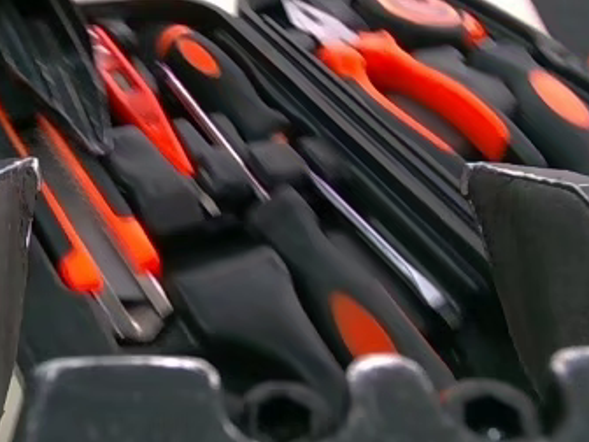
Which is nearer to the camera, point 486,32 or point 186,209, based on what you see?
point 186,209

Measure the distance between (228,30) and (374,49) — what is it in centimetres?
6.8

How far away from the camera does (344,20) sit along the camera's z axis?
356 millimetres

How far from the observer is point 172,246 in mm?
228

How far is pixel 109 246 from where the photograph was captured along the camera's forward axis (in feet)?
0.679

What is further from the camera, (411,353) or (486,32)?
(486,32)

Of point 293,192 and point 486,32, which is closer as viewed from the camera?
point 293,192

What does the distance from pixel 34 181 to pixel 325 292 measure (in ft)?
0.387

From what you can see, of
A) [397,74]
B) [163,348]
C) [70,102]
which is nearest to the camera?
[163,348]

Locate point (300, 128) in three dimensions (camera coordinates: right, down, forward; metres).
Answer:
(0.003, -0.037, 0.277)

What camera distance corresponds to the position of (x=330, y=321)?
0.669ft

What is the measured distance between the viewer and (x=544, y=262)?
0.088 m

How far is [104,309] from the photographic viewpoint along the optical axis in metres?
0.192

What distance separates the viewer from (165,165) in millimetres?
239

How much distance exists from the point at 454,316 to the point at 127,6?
0.206 metres

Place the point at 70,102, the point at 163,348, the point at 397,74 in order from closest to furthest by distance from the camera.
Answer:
the point at 163,348 → the point at 70,102 → the point at 397,74

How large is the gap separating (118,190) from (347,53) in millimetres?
136

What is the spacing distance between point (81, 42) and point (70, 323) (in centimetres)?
11.0

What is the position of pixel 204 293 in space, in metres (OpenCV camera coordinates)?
(-0.026, 0.021, 0.202)

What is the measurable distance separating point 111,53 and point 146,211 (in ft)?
0.308

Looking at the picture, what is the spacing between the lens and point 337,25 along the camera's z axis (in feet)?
1.114

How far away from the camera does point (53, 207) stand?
0.213 m

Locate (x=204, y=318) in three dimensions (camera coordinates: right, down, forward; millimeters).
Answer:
(-25, 27, 196)
